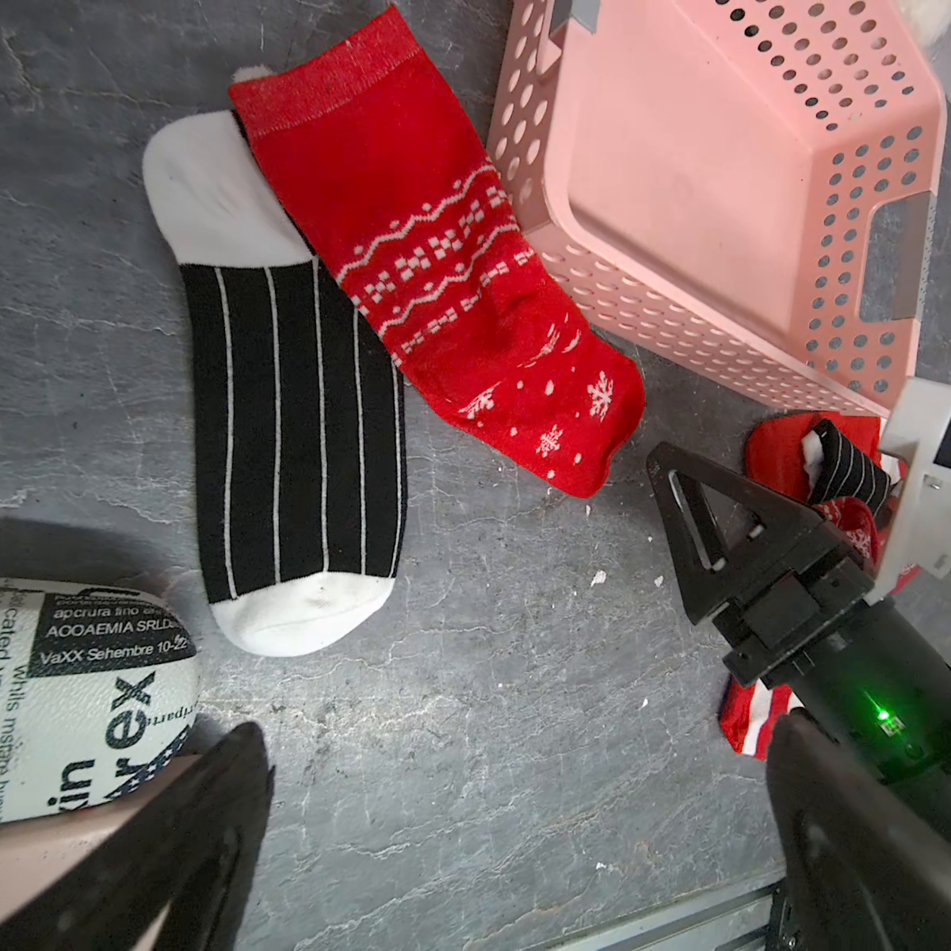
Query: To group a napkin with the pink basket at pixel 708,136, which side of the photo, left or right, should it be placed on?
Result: right
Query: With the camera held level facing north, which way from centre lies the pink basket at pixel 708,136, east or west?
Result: east
